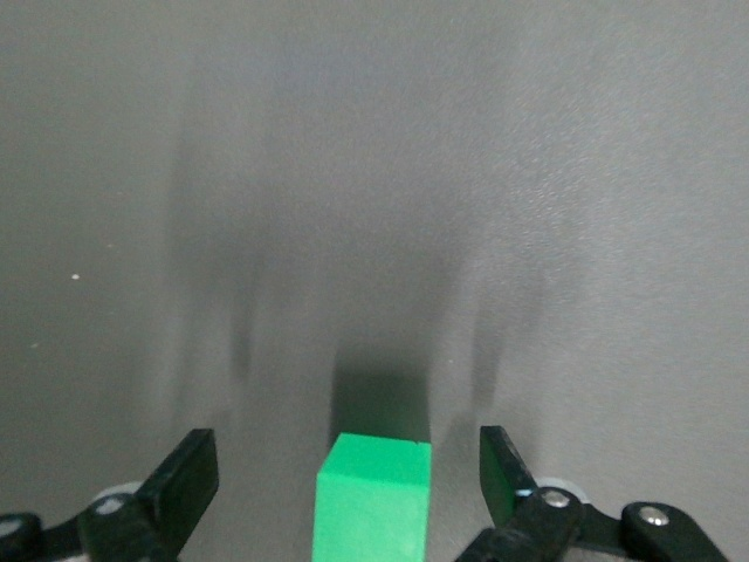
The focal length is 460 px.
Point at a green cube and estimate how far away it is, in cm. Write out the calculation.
Pixel: (372, 479)
Edge pixels: (316, 496), (429, 503)
Span in the image = √((429 - 316)² + (503 - 496)²) = 113 px
Actual span ≈ 3.5 cm
Depth = focal length · actual span / span in the image = 460 · 3.5 / 113 = 14.2 cm
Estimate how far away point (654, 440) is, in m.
0.158
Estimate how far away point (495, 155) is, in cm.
15.9
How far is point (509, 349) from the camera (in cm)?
16.3
